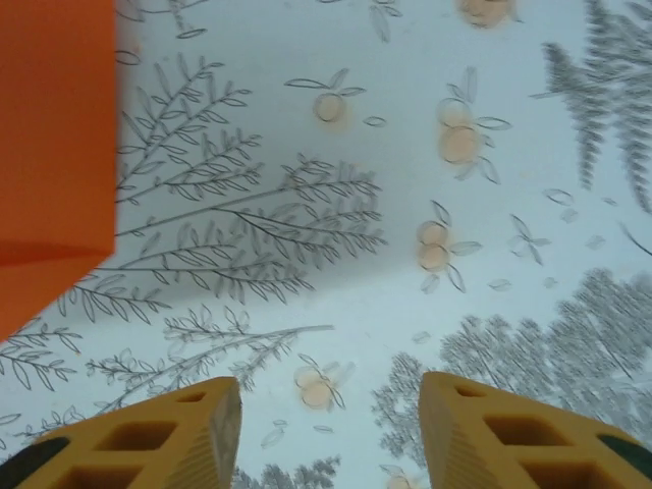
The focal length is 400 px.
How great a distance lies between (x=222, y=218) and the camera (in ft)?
0.40

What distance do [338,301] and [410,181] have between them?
0.147 feet

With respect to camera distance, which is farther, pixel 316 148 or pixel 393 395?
pixel 393 395

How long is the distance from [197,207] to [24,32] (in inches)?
2.36

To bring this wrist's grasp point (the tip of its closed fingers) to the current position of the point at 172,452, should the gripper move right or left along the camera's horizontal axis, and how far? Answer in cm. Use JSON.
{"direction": "left", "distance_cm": 2.5}

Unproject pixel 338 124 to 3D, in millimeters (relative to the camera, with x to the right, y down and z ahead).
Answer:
(5, -36, 120)

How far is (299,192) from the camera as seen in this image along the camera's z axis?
4.83 inches

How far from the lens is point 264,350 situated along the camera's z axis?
0.433 feet

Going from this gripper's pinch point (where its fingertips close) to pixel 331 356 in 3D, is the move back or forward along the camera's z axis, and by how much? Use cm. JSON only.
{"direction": "forward", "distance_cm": 4.3}

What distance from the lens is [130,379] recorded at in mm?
128

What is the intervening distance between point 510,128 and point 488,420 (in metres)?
0.10

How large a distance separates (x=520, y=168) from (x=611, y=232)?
0.147ft

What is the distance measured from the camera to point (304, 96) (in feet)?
0.38

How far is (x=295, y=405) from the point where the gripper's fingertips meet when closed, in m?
0.05

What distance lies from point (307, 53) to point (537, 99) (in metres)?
0.07

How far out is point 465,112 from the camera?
0.12 meters

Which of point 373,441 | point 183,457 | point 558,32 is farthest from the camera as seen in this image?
point 373,441

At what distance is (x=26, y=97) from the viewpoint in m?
0.10

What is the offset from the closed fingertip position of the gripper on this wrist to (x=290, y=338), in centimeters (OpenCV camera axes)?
(-1.2, -0.4, 3.9)

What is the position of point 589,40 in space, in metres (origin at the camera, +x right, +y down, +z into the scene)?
(0.085, -0.065, 0.126)

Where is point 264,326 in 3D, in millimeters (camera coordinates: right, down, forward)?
(-19, 27, 130)

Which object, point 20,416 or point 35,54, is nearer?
point 35,54

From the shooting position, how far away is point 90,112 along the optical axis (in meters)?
0.11

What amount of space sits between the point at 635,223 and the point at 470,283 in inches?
2.57

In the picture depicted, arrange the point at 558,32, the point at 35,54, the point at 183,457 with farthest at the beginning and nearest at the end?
the point at 558,32 → the point at 35,54 → the point at 183,457

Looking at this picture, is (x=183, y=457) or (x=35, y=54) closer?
(x=183, y=457)

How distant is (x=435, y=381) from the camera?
8.4cm
